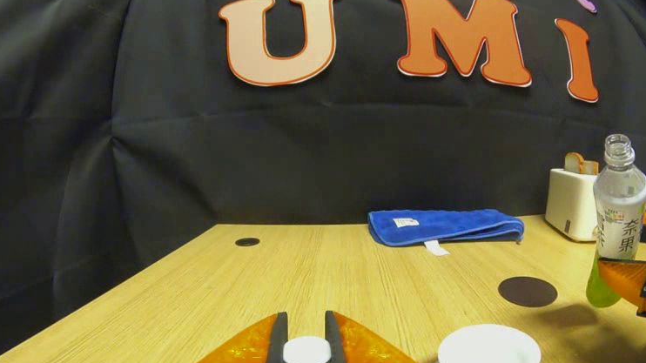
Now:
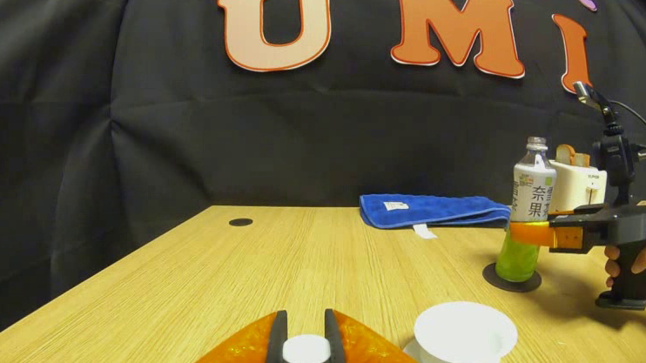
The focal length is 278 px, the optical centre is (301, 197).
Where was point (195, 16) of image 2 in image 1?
[196, 28]
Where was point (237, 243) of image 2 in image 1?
[244, 264]
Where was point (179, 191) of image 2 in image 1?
[184, 210]
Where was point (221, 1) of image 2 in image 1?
[223, 12]
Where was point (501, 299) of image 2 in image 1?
[521, 317]
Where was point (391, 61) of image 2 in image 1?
[398, 73]
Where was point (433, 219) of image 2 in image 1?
[444, 235]
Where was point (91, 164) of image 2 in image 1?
[93, 181]
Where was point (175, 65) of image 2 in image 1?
[177, 80]
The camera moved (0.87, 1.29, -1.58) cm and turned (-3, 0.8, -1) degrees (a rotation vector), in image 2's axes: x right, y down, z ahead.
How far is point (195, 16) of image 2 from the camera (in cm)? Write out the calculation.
Same point in image 1: (196, 28)
Lens distortion: too large to triangulate
Estimated depth: about 55.4 cm
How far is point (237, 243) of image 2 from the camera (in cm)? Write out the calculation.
Same point in image 1: (244, 264)
Lens distortion: too large to triangulate
Estimated depth: about 52.2 cm
